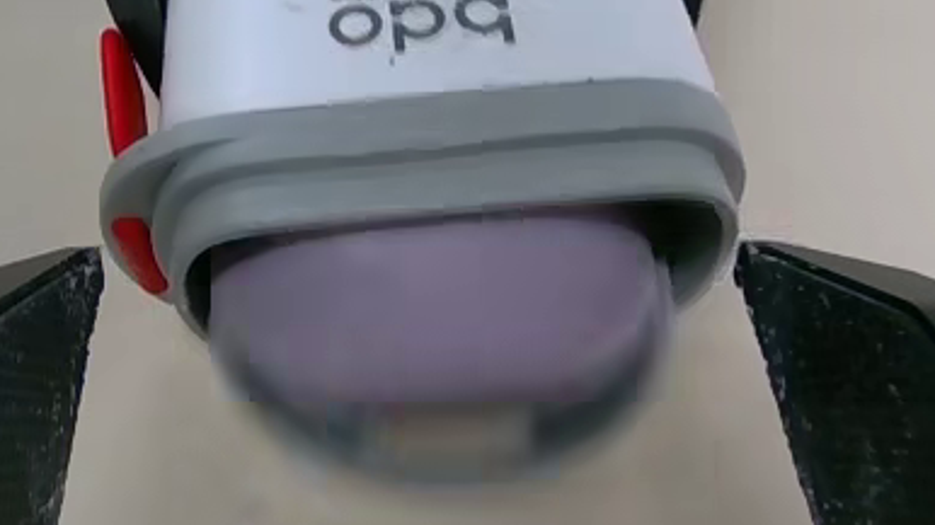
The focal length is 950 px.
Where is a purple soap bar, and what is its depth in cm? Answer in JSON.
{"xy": [497, 310], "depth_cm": 8.9}
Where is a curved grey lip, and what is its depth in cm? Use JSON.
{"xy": [216, 182], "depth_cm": 9.7}
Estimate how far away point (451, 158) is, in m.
0.10
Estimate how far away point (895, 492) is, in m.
0.07
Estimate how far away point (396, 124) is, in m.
0.10
